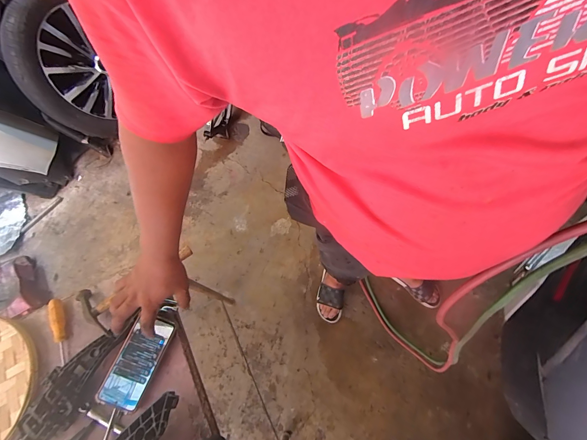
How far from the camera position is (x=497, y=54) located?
0.17m

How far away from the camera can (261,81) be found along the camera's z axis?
0.20m

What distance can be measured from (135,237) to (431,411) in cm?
145.9

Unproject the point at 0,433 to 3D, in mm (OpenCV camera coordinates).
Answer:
(-511, 374, 508)

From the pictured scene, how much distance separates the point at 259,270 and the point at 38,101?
3.808 feet

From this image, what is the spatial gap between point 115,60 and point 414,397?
1349 mm

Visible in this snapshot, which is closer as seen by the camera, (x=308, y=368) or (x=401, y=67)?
(x=401, y=67)

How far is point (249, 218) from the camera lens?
57.52 inches

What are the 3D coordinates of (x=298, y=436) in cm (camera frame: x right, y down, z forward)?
(1.9, 78.9, 104.3)

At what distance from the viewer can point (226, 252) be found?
1.39 m

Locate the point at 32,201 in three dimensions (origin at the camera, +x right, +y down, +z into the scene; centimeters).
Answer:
(-128.4, -9.2, 144.0)

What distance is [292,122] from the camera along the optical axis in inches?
9.34

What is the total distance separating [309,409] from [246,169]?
1.15 meters

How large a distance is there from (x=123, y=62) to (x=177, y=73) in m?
0.06

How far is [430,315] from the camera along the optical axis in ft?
4.10

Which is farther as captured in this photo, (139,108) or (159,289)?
(159,289)

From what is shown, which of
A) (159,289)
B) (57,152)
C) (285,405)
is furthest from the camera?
(57,152)

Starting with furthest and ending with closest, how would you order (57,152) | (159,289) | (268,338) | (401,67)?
(57,152) > (268,338) > (159,289) > (401,67)

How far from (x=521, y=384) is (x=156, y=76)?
1.02m

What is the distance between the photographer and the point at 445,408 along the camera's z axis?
3.578ft

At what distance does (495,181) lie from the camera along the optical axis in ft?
0.78

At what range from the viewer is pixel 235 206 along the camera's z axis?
1492 mm

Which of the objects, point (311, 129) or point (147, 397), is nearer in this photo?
point (311, 129)
